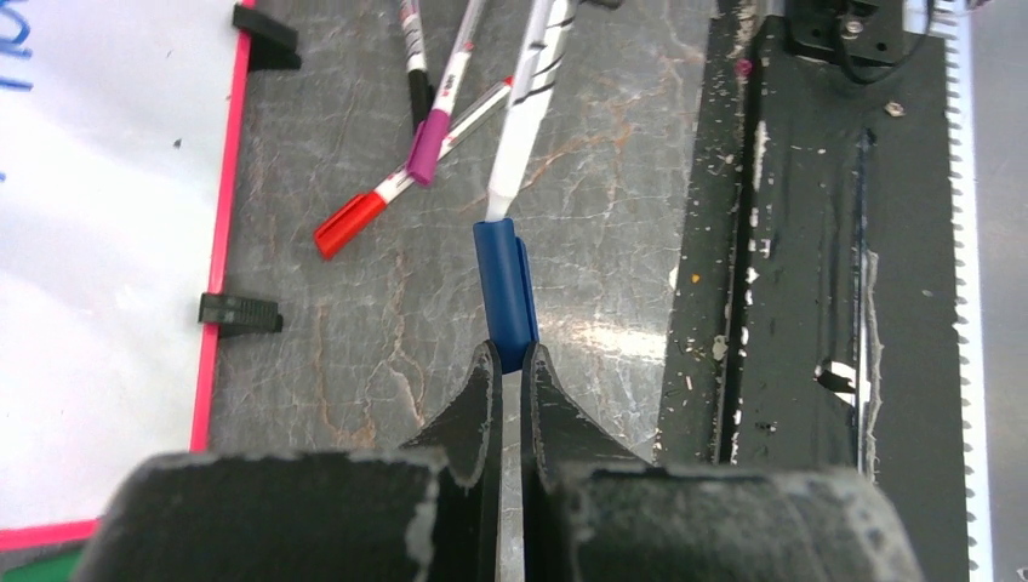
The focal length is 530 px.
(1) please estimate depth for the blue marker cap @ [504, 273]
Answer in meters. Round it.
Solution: 0.14 m
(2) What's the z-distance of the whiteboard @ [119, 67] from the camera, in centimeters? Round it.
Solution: 22 cm
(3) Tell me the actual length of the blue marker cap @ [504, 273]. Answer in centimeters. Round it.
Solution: 4 cm
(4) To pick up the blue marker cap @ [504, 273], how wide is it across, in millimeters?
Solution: 13 mm
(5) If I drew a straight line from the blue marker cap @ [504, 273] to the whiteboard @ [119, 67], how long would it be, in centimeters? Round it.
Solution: 21 cm
